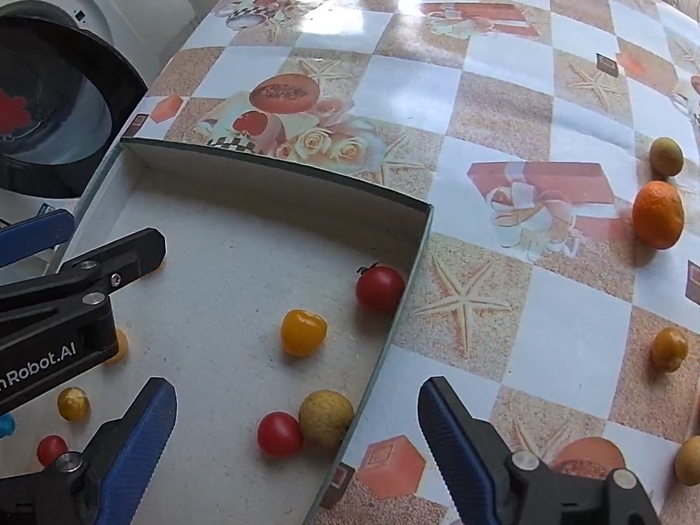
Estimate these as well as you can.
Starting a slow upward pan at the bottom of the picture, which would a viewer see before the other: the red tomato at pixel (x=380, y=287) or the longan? The longan
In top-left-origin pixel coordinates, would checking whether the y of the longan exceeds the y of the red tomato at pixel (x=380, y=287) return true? Yes
